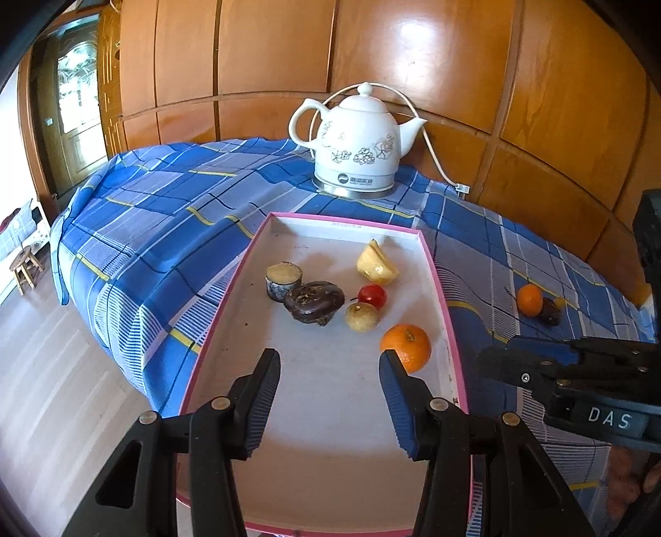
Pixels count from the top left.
The brown cylinder stays where it is. Does the white ceramic kettle need to move up or down in the image to get there?
Answer:
down
The red tomato at 372,294 is fixed in place. Closer to the camera or farther from it: which way does the white ceramic kettle have to go to reach it?
Answer:
closer
Versus the pale round fruit at 362,317, is the white ceramic kettle closer or farther in camera depth?
Answer:
farther
Using the white ceramic kettle as the anchor, which vertical direction in the image is the red tomato at 372,294? Answer up or down.
Answer:
down
